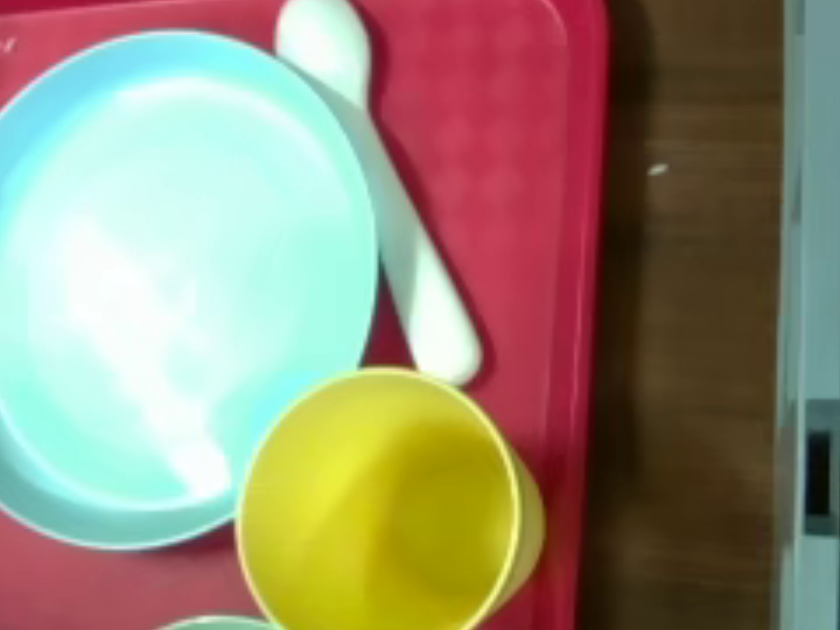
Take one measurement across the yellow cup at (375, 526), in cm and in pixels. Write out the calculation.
Real size ≈ 8.4 cm
Edges: (278, 624), (486, 416)
Apparent size = sqrt((486 - 278)^2 + (624 - 416)^2) = 294 px
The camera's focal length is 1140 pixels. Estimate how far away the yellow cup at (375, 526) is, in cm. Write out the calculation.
Depth = focal length * real size / apparent size = 1140 * 8.4 / 294 = 32.6 cm
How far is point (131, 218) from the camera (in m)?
0.418
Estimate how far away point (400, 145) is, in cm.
39.1
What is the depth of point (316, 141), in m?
0.393
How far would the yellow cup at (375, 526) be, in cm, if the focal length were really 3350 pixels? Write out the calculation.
Depth = focal length * real size / apparent size = 3350 * 8.4 / 294 = 95.7 cm
